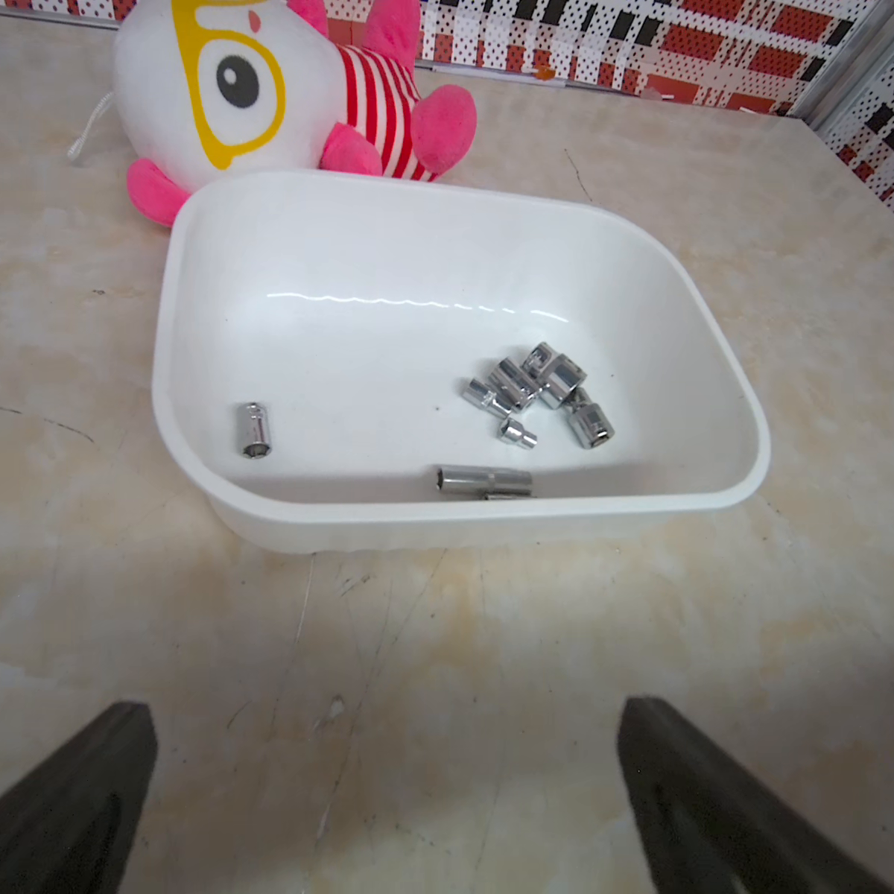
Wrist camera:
Input: If a right-to-left scan line sweeps across the photo, does it pass the gripper before or after the stored sockets at (544,390)?
Output: After.
Input: Scanning the photo bottom row first and moving up, which gets encountered earlier, the stored sockets at (544,390) or the doll at (248,84)?
Output: The stored sockets.
Input: Suppose this picture is shown in a mirrored, selfie-style preview. Does the stored sockets at (544,390) appear on the right or left side of the doll at (248,84)?
Output: Left.
